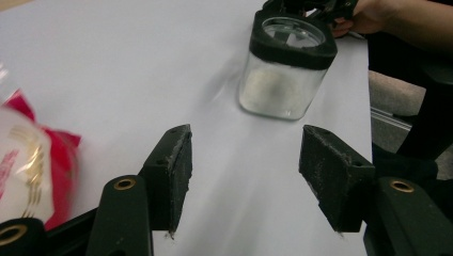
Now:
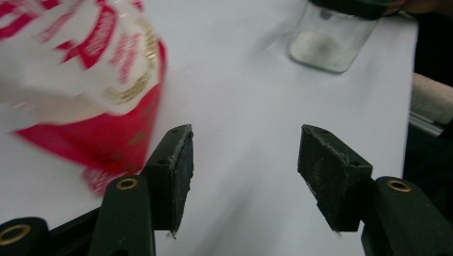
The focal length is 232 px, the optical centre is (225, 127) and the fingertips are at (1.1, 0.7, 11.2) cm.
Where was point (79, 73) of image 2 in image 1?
out of view
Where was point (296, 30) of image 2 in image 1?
[243, 76]
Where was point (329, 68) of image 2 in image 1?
[284, 117]
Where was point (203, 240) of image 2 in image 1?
out of view
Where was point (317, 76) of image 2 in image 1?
[273, 126]
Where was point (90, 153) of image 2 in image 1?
out of view
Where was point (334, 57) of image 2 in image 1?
[288, 103]
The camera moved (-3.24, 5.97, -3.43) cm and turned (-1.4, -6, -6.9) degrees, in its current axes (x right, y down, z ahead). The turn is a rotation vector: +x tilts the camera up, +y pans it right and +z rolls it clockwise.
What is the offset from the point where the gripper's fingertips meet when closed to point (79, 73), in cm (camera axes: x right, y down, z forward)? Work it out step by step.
Same point in image 1: out of view, so can't triangulate
Depth by eye ~ 10.4 cm
Right of the camera = (x - centre x) * depth / focal length = (79 - 225) * 10.4 / 232 = -6.5 cm
Down from the camera = (y - centre y) * depth / focal length = (73 - 127) * 10.4 / 232 = -2.4 cm
From the fingertips = (right, down, depth) - fingertips = (-6.5, -2.4, 10.4) - (1.1, 0.7, 11.2) = (-7.6, -3.1, -0.8) cm
Between the fingers? no
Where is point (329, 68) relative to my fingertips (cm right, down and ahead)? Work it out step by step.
Same point in image 1: (284, 117)
Lens distortion: small
Corrected for the turn = (284, 117) rotated by (1.4, 6, 6.9) degrees = (312, 120)
Shift in y = 120 - 68 = 52 px
Pixels from centre = 120 - 127 = -7 px
Depth = (focal length * move down - pixels from centre * move ahead) / shift = (232 * 5.97 - (-7) * (-3.43)) / 52 = (1385.04 - 24.01) / 52 = 1361.03 / 52 = 26.2 cm
Right of the camera = (x - centre x) * depth / focal length = (329 - 225) * 26.2 / 232 = 11.7 cm
Down from the camera = (y - centre y) * depth / focal length = (68 - 127) * 26.2 / 232 = -6.7 cm
From the fingertips = (right, down, depth) - fingertips = (11.7, -6.7, 26.2) - (1.1, 0.7, 11.2) = (10.6, -7.4, 15.0) cm
Between the fingers? no
